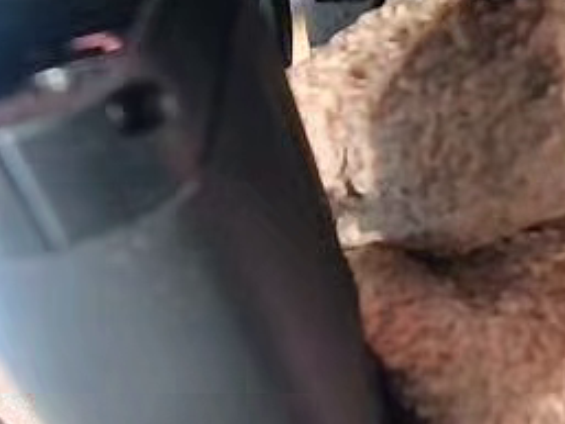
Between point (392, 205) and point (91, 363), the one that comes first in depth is point (91, 363).
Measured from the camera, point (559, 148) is 3.2in away.
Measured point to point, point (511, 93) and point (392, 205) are 0.9in apart.
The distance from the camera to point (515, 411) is 3.3in.
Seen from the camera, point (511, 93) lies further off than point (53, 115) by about 1.1in.
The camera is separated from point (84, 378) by 2.7in.
